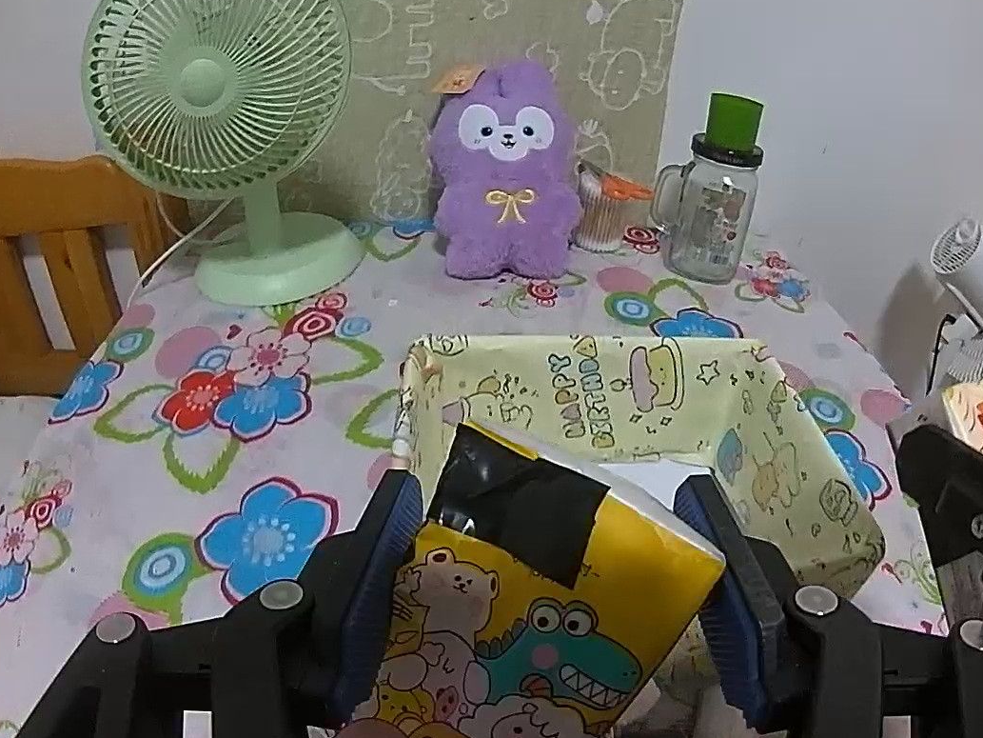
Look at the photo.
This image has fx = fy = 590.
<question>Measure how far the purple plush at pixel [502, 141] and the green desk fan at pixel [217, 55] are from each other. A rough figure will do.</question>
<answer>roughly 27 centimeters</answer>
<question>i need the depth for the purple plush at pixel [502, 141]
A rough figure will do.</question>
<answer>roughly 52 centimeters</answer>
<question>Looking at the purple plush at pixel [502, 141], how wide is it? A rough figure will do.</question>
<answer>roughly 13 centimeters</answer>
